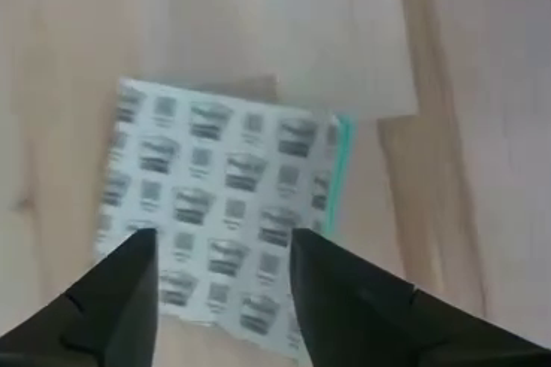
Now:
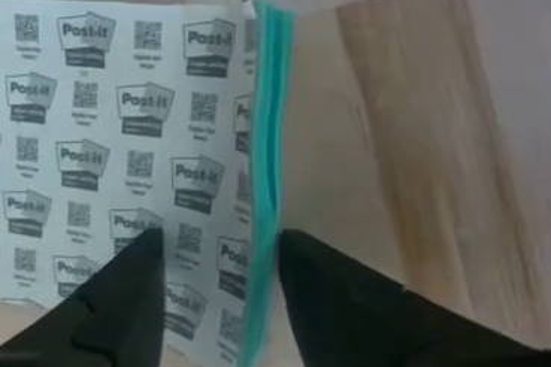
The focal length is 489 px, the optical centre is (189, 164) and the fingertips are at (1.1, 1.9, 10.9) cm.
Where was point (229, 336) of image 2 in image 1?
[296, 331]
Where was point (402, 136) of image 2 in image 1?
[412, 205]
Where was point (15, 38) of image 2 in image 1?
[154, 111]
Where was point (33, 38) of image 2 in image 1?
[169, 113]
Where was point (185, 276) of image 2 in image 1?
[263, 290]
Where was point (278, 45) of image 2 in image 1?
[346, 142]
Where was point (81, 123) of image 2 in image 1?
[195, 175]
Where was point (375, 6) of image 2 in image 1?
[402, 122]
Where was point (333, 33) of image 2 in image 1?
[374, 135]
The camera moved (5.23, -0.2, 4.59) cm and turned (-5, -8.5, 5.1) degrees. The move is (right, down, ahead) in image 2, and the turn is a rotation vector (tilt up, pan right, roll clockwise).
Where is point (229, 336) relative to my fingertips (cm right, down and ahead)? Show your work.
Same point in image 1: (296, 331)
Lens distortion: small
Without the rotation = (296, 331) rotated by (5, 8.5, -5.1) degrees = (384, 278)
Disparity in x = 384 - 229 = 155 px
Pixels from centre = 384 - 189 = 195 px
Depth = (focal length * move right - pixels from centre * move ahead) / disparity = (489 * 5.23 - 195 * 4.59) / 155 = (2557.47 - 895.05) / 155 = 1662.42 / 155 = 10.7 cm
Right of the camera = (x - centre x) * depth / focal length = (229 - 189) * 10.7 / 489 = 0.9 cm
Down from the camera = (y - centre y) * depth / focal length = (336 - 164) * 10.7 / 489 = 3.8 cm
Offset = (right, down, depth) - fingertips = (0.9, 3.8, 10.7) - (1.1, 1.9, 10.9) = (-0.2, 1.9, -0.2) cm
Between the fingers? maybe
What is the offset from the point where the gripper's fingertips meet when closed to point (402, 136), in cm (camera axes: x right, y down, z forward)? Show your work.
Same point in image 1: (412, 205)
Lens distortion: small
Without the rotation = (412, 205) rotated by (5, 8.5, -5.1) degrees = (507, 139)
Disparity in x = 507 - 402 = 105 px
Pixels from centre = 507 - 189 = 318 px
Depth = (focal length * move right - pixels from centre * move ahead) / disparity = (489 * 5.23 - 318 * 4.59) / 105 = (2557.47 - 1459.62) / 105 = 1097.85 / 105 = 10.5 cm
Right of the camera = (x - centre x) * depth / focal length = (402 - 189) * 10.5 / 489 = 4.6 cm
Down from the camera = (y - centre y) * depth / focal length = (136 - 164) * 10.5 / 489 = -0.6 cm
Offset = (right, down, depth) - fingertips = (4.6, -0.6, 10.5) - (1.1, 1.9, 10.9) = (3.5, -2.5, -0.4) cm
Between the fingers? no
